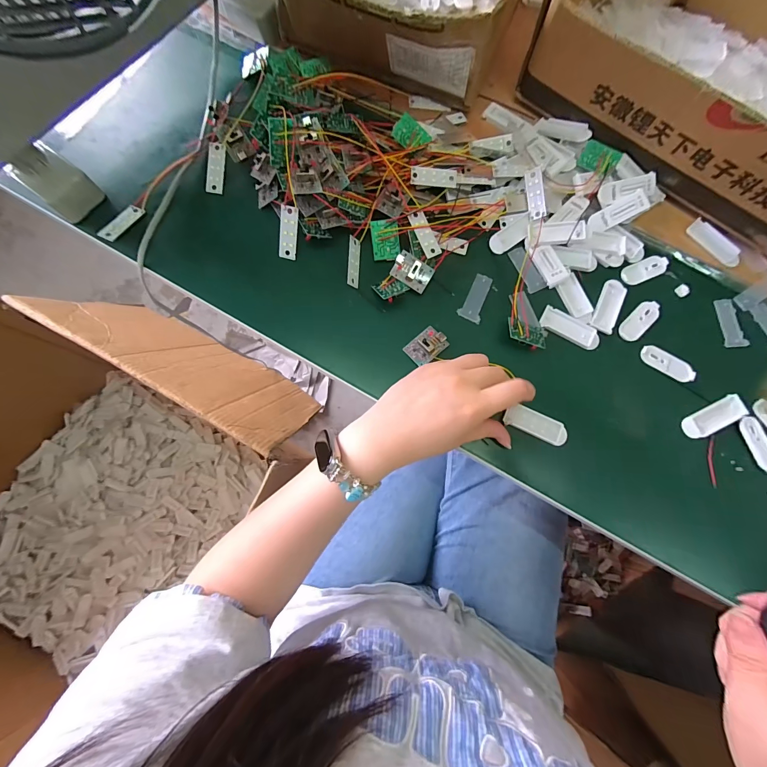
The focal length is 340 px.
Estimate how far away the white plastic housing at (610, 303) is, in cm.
33.1
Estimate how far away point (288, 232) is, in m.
0.319
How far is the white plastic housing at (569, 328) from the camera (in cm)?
32.5
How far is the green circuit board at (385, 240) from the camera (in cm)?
32.8
